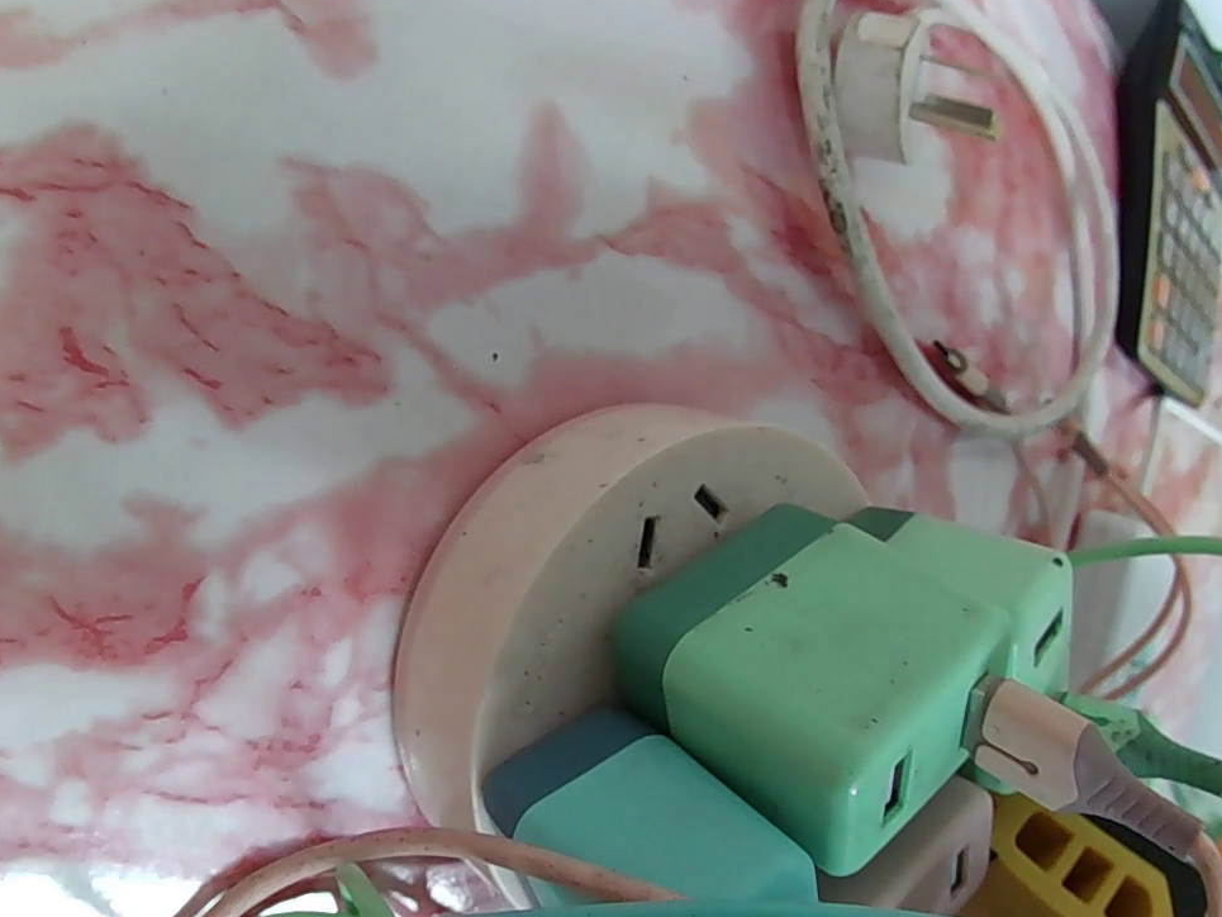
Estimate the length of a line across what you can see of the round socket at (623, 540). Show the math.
Actual size ≈ 7.9 cm
Opposite edges: (396, 751), (752, 421)
Apparent size = √((752 - 396)² + (751 - 421)²) = 485 px
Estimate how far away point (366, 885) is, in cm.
14.1
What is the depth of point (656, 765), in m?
0.113
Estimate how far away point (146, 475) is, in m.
0.115
